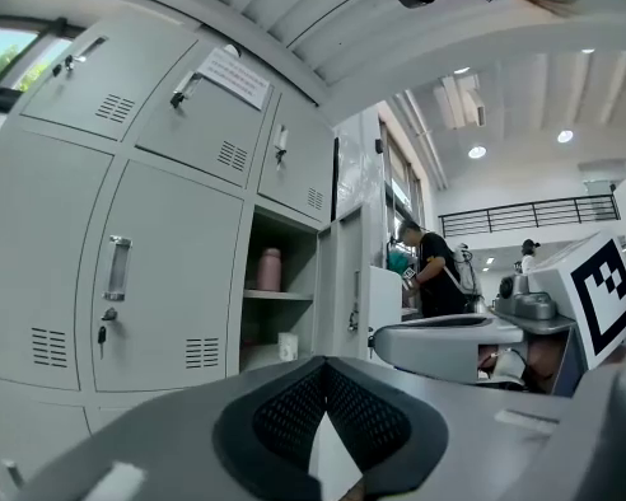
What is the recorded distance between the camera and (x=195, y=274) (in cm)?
35.2

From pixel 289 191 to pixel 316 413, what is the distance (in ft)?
1.797

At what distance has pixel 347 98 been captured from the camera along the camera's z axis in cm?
138.7

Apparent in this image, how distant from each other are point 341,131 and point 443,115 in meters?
4.943

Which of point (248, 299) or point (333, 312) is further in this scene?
point (248, 299)

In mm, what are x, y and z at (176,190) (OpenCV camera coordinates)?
(-276, -125, 342)

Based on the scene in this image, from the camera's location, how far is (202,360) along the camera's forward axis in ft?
1.076

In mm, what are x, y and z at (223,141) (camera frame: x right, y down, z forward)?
(-221, -269, 424)

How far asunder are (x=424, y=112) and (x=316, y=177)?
5098 millimetres

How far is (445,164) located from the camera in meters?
4.918

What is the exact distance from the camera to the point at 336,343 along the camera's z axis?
0.419 metres

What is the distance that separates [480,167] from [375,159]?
492.2 centimetres

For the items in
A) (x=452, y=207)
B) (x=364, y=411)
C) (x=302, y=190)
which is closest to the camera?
(x=364, y=411)

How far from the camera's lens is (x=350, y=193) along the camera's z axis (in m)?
0.847

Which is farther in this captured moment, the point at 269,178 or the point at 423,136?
the point at 423,136

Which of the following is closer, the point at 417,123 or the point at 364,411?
the point at 364,411

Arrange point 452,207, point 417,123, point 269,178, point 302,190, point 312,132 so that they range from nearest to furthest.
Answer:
point 269,178 → point 302,190 → point 312,132 → point 417,123 → point 452,207

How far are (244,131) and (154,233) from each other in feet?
1.141

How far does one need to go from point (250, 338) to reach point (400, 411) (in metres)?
0.857

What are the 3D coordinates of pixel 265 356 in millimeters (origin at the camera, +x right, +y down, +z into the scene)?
(-156, 335, 551)

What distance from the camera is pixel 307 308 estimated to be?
66.0 cm

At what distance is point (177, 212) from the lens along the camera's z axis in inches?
13.41

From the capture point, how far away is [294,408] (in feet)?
0.222
